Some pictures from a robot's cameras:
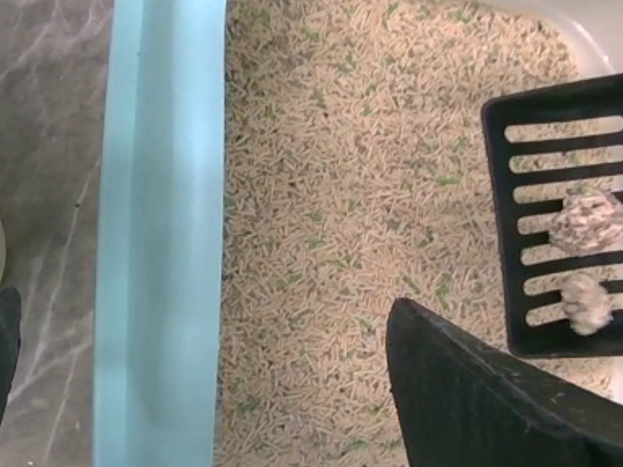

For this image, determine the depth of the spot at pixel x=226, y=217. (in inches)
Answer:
about 13.6 inches
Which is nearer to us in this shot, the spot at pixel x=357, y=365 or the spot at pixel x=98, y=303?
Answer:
the spot at pixel x=98, y=303
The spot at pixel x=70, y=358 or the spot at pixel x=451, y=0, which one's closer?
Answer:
the spot at pixel x=70, y=358
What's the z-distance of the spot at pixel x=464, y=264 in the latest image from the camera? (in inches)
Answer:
about 15.0 inches
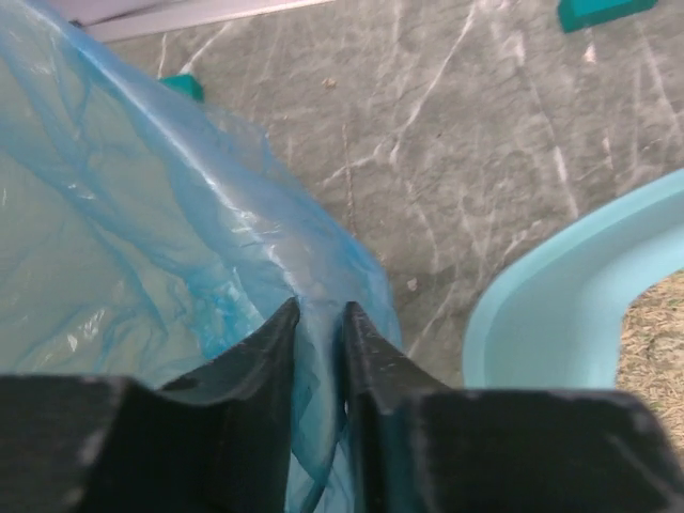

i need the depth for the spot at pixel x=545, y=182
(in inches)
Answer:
about 14.0 inches
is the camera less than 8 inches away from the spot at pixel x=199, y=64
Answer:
no
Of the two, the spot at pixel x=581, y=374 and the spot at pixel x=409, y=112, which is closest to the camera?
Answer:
the spot at pixel x=581, y=374
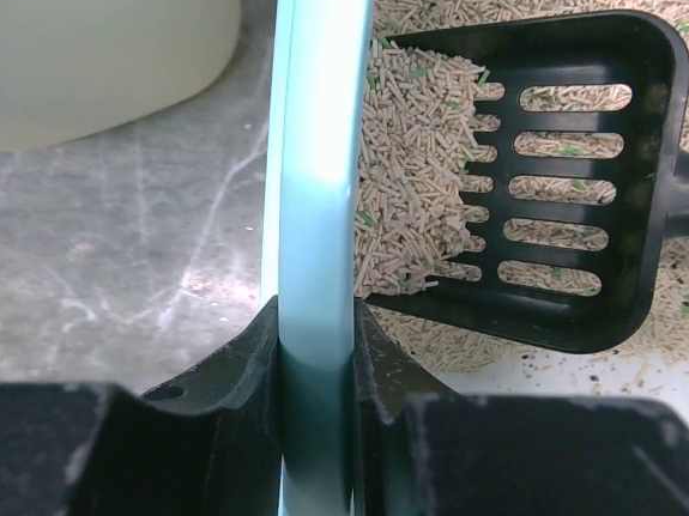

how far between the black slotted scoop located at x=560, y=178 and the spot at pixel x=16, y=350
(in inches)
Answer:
about 13.2 inches
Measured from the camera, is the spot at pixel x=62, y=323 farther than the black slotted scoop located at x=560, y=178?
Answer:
yes
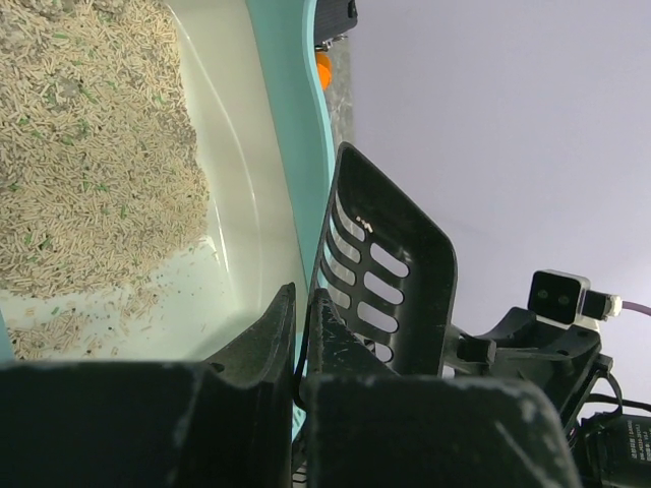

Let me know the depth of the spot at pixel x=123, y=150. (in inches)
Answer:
about 12.7 inches
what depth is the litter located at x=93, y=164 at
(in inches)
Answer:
about 11.6 inches
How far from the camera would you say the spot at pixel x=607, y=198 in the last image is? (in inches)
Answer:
about 24.8 inches
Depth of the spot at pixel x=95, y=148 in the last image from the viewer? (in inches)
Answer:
about 11.6 inches
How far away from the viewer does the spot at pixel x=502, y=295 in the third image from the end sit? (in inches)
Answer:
about 10.4 inches
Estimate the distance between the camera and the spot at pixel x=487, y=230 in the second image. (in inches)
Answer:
about 14.2 inches
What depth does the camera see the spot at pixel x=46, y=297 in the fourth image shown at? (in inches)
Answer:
about 11.0 inches
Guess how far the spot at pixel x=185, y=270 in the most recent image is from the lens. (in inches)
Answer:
about 15.5 inches
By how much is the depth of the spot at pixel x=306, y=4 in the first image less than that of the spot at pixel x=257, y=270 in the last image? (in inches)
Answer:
3.8 inches
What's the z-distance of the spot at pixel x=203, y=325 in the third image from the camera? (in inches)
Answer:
about 11.1 inches
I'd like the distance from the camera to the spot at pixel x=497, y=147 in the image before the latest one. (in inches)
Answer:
about 9.0 inches
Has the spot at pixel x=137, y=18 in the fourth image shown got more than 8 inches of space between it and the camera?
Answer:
yes
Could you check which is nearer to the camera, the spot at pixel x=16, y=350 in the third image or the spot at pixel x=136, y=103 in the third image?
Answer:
the spot at pixel x=136, y=103 in the third image
